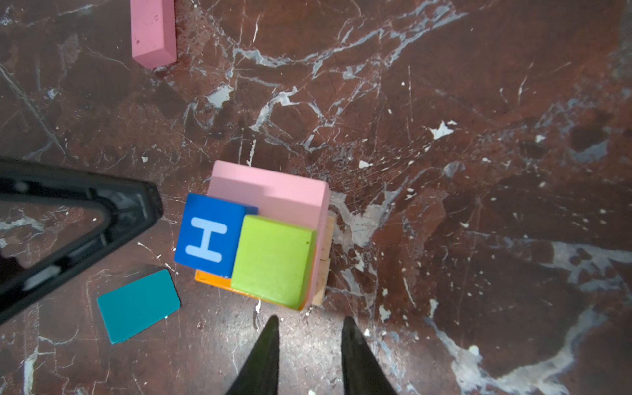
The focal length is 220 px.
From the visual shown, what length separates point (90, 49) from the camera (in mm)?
201

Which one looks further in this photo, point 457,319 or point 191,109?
point 191,109

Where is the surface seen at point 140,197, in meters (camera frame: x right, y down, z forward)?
(-0.062, -0.001, 0.082)

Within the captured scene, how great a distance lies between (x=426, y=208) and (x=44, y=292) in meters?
0.173

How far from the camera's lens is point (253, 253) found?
93 millimetres

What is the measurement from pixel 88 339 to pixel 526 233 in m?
0.315

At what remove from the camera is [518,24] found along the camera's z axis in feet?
0.442

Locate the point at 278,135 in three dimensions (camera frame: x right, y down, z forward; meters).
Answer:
(-0.021, -0.042, 0.159)

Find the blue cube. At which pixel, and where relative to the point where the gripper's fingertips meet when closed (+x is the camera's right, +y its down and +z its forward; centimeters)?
(205, 239), offset (-4.4, -3.3, 0.4)

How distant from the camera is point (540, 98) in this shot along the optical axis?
129 mm

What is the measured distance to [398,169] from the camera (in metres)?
0.142

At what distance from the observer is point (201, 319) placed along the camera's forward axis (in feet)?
0.524

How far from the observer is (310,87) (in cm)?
15.7

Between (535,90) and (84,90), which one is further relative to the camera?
(84,90)

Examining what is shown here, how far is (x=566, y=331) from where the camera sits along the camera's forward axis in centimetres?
11.8

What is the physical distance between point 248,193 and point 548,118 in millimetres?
174

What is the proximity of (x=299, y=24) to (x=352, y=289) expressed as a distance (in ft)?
0.583

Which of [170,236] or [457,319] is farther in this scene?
[170,236]
